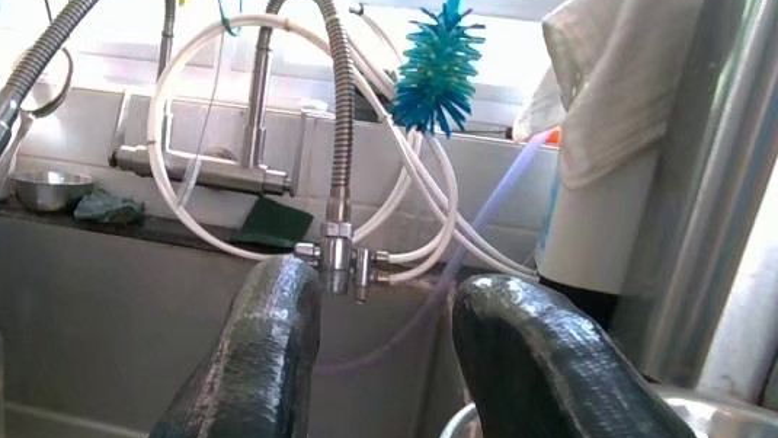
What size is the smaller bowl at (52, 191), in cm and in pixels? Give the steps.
Real span ≈ 7.4 cm
Endpoints: (16, 191), (90, 191)
Span in pixels = 90 - 16 = 74 px
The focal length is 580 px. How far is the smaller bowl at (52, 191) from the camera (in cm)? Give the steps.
Distance = focal length * real span / span in pixels = 580 * 7.4 / 74 = 58.0 cm
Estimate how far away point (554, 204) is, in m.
0.433
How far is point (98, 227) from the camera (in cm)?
57.6
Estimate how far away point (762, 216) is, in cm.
29.0
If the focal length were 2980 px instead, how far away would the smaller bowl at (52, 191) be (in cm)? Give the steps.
Distance = focal length * real span / span in pixels = 2980 * 7.4 / 74 = 298.0 cm
